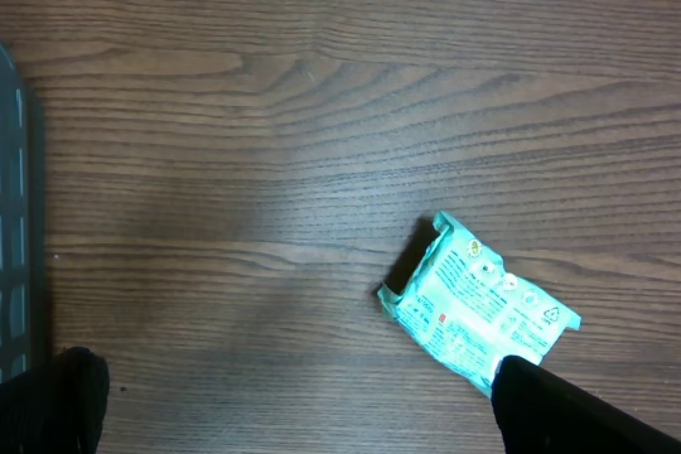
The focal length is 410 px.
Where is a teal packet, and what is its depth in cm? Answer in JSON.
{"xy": [476, 314], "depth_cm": 25.0}
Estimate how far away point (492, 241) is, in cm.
27.4
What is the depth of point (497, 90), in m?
0.274
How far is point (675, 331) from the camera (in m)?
0.280
